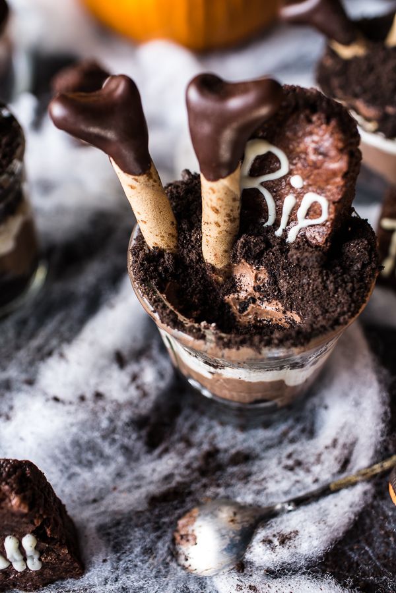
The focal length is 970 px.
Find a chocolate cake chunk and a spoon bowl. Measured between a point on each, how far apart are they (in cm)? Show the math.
Chocolate cake chunk: at (308, 163), depth ≈ 27.9 cm
Spoon bowl: at (215, 536), depth ≈ 31.8 cm
Gap across the image ≈ 12.0 cm
Depth gap = 31.8 - 27.9 = 3.9 cm
Straight-line distance = sqrt(gap across the image^2 + depth gap^2) = sqrt(12.0^2 + 3.9^2) = 12.6 cm
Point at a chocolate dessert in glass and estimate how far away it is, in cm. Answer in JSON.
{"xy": [240, 230], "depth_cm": 30.8}
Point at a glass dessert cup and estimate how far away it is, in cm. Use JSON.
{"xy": [235, 364], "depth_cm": 30.0}
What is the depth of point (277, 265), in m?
0.304
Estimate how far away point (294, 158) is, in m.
0.281
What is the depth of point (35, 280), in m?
0.396
